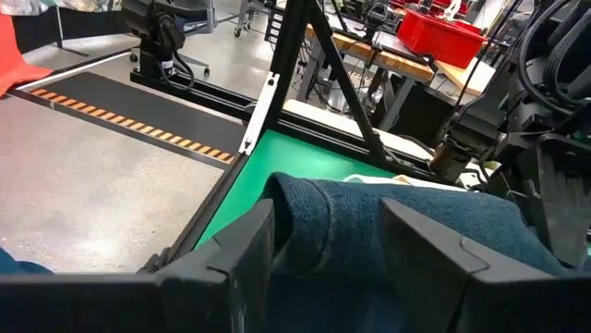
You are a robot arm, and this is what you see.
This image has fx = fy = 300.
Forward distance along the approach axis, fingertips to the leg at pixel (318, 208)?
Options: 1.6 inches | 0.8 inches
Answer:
1.6 inches
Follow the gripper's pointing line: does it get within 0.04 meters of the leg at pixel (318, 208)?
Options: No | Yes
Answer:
Yes
